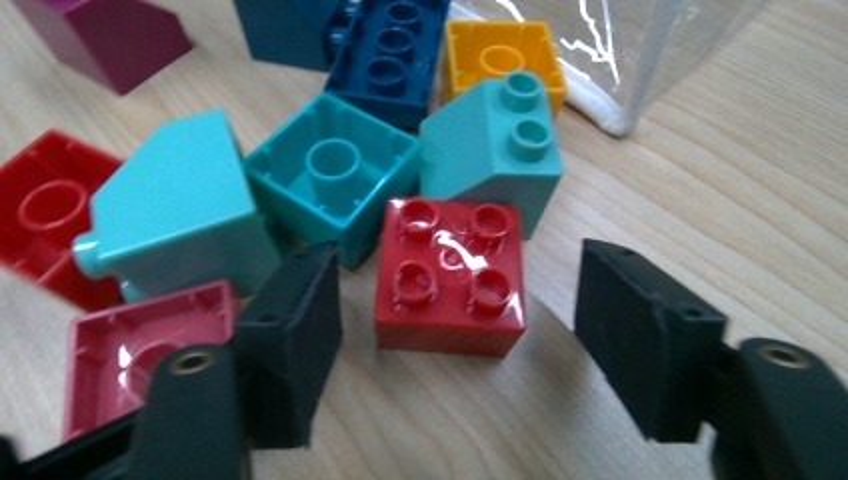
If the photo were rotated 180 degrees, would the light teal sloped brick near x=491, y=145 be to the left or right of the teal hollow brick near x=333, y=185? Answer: left
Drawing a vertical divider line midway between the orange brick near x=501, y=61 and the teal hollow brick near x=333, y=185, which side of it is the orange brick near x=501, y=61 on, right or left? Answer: right
